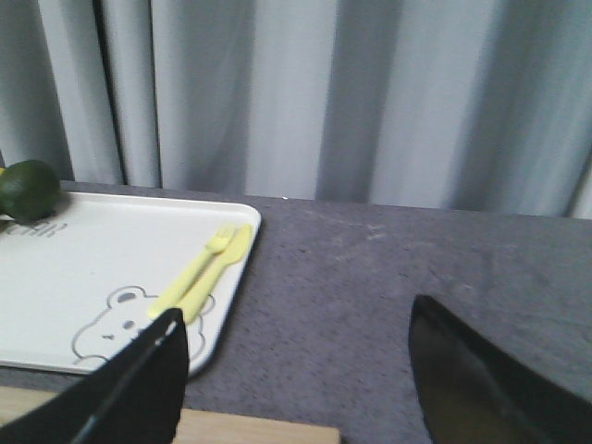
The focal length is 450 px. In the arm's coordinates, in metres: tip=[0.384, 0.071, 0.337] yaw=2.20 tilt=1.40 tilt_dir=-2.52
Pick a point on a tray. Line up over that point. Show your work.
Tray: at (55, 306)
Spot straight below the gripper: below the picture
Gap right in the picture ≈ -0.234 m
Gap up in the picture ≈ 0.247 m
Picture right, in the arm's axes = (cos(yaw), sin(yaw)) = (cos(2.20), sin(2.20)) = (-0.589, 0.808)
Picture up, in the arm's axes = (-sin(yaw), cos(yaw)) = (-0.808, -0.589)
Move = gap right × picture right + gap up × picture up = -0.234 × (-0.589, 0.808) + 0.247 × (-0.808, -0.589) = (-0.062, -0.335) m
New position = tip + move = (0.384, 0.071) + (-0.062, -0.335) = (0.322, -0.264) m
Length of the move = √((-0.062)² + (-0.335)²) = 0.341 m
Lined up to begin with (within 0.02 m)? 0.341 ≥ 0.02, so no
